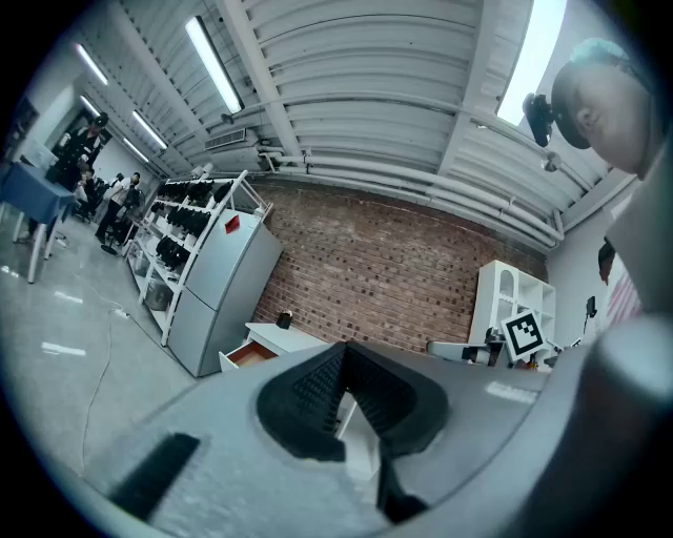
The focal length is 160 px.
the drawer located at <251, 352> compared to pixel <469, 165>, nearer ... the drawer located at <251, 352>
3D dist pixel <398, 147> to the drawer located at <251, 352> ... 8.1 feet
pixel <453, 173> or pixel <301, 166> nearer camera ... pixel <453, 173>
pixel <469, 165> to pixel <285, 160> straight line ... 7.3 feet
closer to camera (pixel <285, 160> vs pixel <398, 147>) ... pixel <398, 147>
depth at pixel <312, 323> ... 4.9 feet
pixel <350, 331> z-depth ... 4.7 feet
